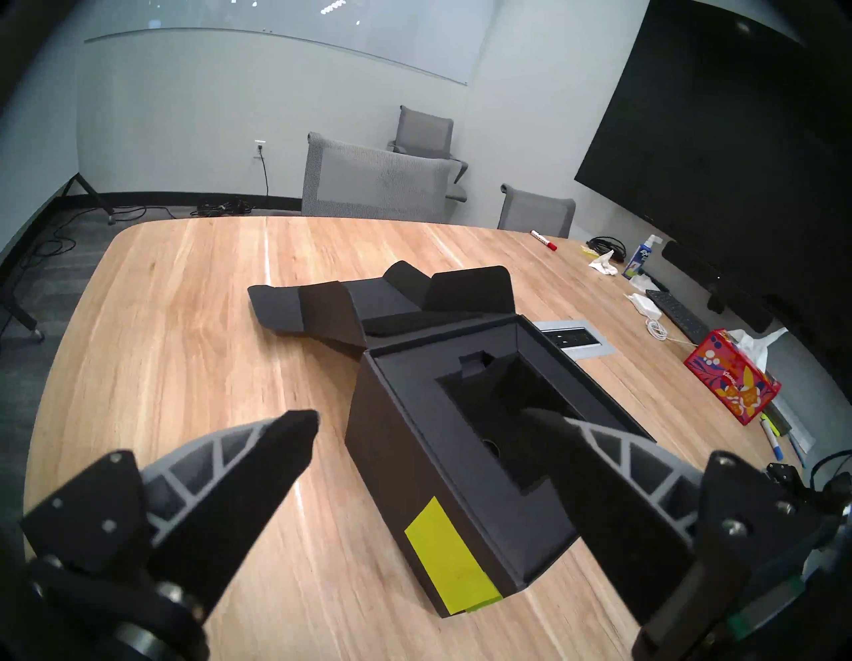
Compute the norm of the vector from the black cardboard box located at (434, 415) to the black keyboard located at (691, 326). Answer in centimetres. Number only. 114.3
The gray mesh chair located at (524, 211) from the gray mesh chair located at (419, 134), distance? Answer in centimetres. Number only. 149.8
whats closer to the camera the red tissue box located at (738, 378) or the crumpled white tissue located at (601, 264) red tissue box
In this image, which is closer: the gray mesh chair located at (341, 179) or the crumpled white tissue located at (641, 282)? gray mesh chair
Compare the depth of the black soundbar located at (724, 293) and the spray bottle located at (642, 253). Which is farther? spray bottle
